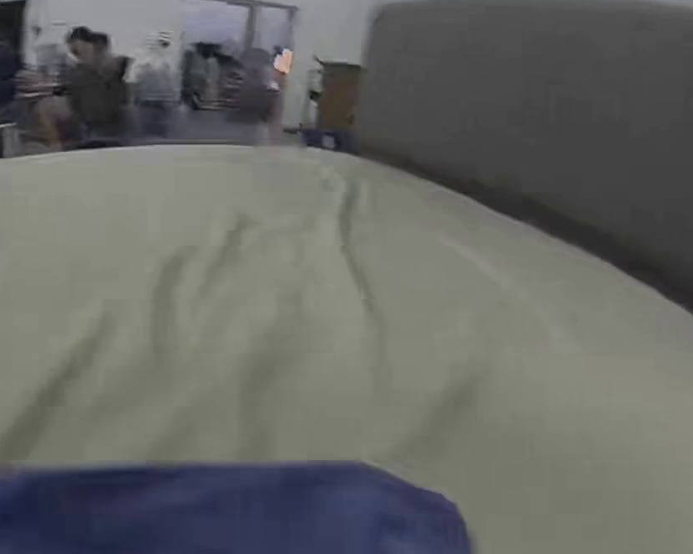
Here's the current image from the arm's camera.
Identify the one closer to the camera: pixel [585, 250] or pixel [401, 354].

pixel [401, 354]

Find the distance between pixel [342, 90] and the camera.

18.4 feet

How much farther than pixel [649, 146] is pixel [258, 59] from the camera?

20.6 feet

Give the depth of pixel [11, 155] relative to the camera.

11.1 feet

At what distance from the camera does pixel [81, 125] appear?

12.2 feet

